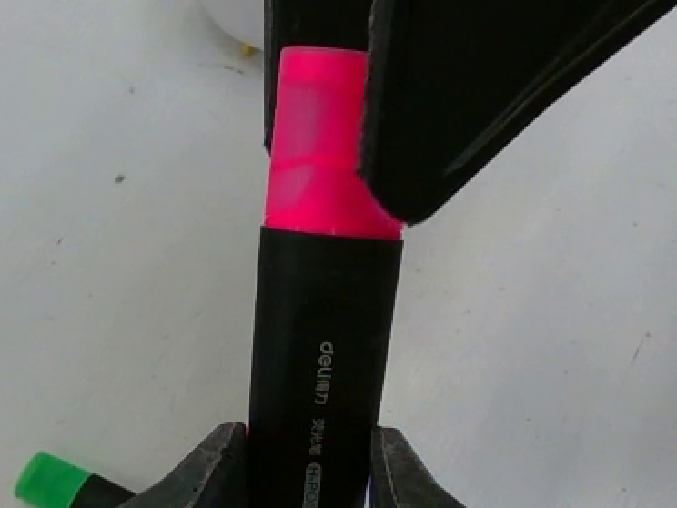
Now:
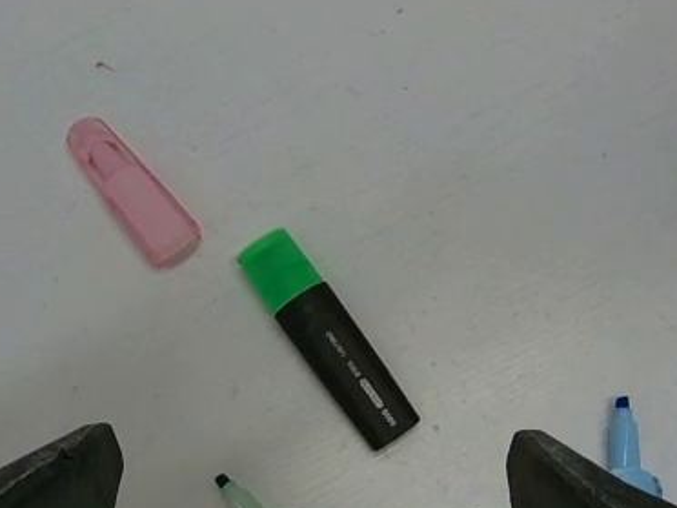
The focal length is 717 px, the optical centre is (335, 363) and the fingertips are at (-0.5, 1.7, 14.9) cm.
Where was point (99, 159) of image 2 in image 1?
out of view
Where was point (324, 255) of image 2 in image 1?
[86, 453]
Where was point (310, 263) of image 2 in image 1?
[75, 466]
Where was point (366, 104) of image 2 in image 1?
[65, 322]
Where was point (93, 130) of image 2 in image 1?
out of view
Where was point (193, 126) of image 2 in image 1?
out of view
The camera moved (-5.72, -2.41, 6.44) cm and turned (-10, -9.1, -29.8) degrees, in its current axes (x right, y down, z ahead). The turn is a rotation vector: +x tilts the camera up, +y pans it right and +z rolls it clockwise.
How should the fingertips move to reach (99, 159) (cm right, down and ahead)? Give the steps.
Match in image 1: out of view, so can't triangulate
Depth ~ 33.0 cm
Right of the camera ~ -11.0 cm
Down from the camera ~ -9.5 cm
From the fingertips = (right, down, depth) - fingertips = (-11.0, -9.5, 33.0) - (-0.5, 1.7, 14.9) = (-10.5, -11.2, 18.1) cm
Would the fingertips close on that exact spot? no
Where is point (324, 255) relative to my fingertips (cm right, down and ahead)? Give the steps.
Match in image 1: (86, 453)
Lens distortion: small
Corrected for the turn = (86, 453) rotated by (10, 9.1, 29.8) degrees = (222, 229)
Disparity in x = 222 - 324 = -102 px
Pixels from centre = 222 - 335 = -113 px
Depth = (focal length * move right - pixels from centre * move ahead) / disparity = (717 * (-5.72) - (-113) * 6.44) / (-102) = (-4101.24 - (-727.72)) / (-102) = -3373.52 / (-102) = 33.1 cm
Right of the camera = (x - centre x) * depth / focal length = (324 - 335) * 33.1 / 717 = -0.5 cm
Down from the camera = (y - centre y) * depth / focal length = (255 - 363) * 33.1 / 717 = -5.0 cm
From the fingertips = (right, down, depth) - fingertips = (-0.5, -5.0, 33.1) - (-0.5, 1.7, 14.9) = (0.0, -6.7, 18.2) cm
Would the fingertips close on that exact spot? no
